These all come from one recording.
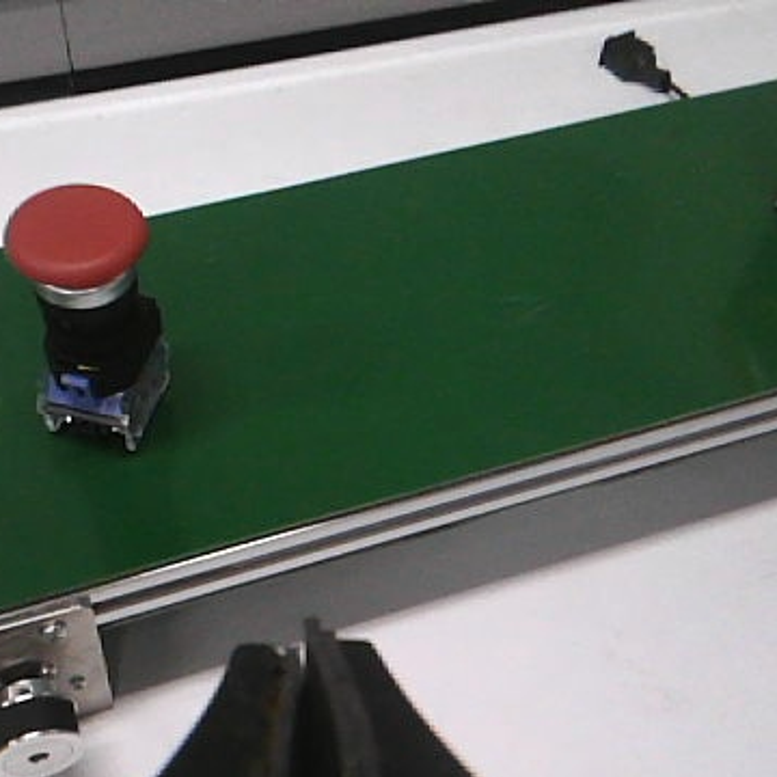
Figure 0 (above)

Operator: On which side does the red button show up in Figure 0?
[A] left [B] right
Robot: A
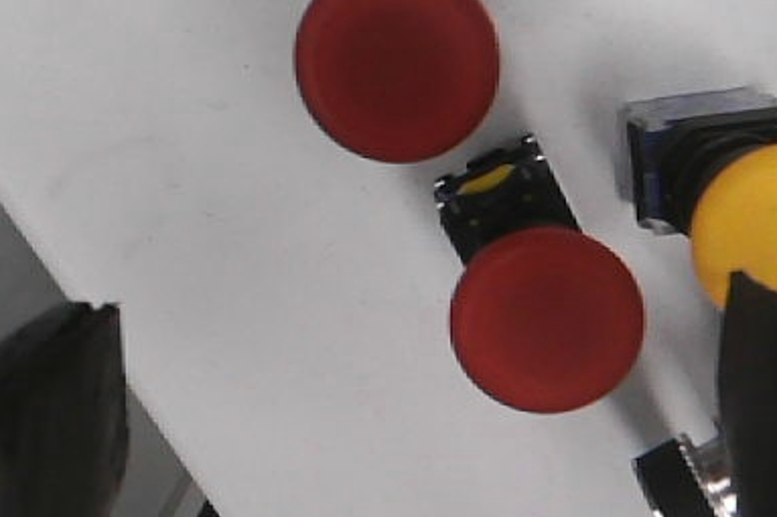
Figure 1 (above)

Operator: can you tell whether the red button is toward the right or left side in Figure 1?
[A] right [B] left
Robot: A
